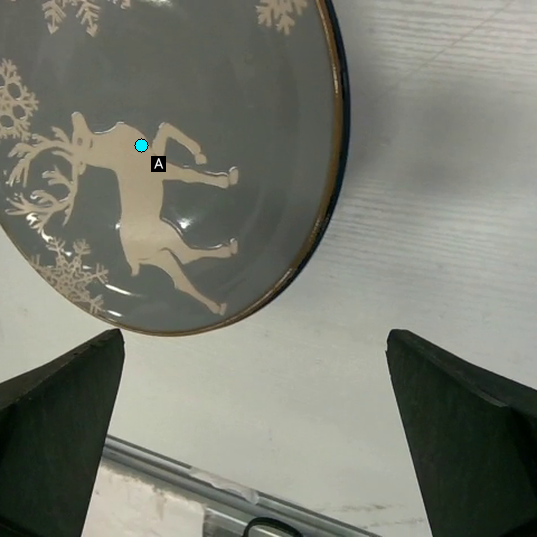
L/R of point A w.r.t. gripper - Left
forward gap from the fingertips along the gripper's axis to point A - 11.1 cm
